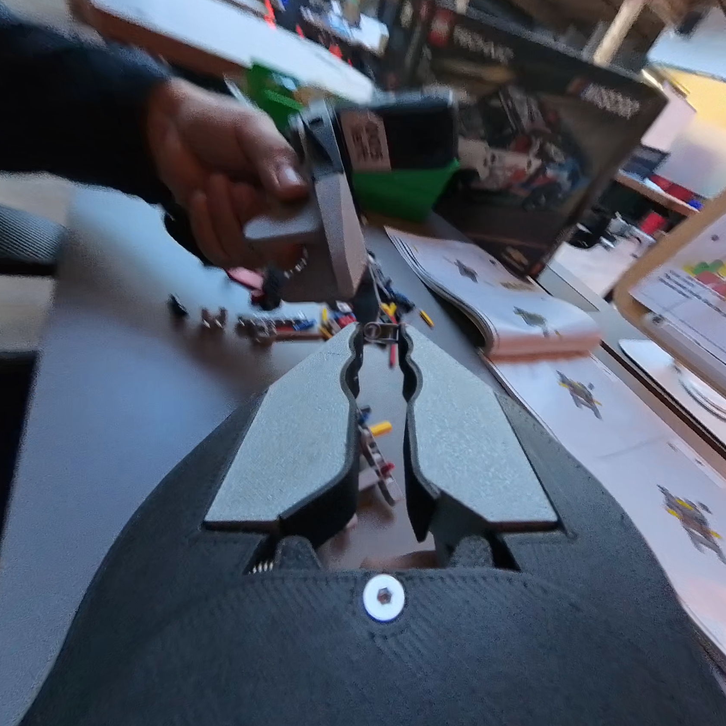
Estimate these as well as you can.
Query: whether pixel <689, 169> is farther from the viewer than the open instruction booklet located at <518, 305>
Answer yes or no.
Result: yes
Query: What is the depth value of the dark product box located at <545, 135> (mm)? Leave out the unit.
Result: 479
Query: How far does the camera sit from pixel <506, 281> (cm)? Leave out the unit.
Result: 51
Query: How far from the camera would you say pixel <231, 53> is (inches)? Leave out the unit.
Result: 24
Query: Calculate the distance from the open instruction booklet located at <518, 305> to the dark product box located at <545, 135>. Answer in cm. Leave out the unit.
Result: 27
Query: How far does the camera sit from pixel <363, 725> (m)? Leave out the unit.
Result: 0.04
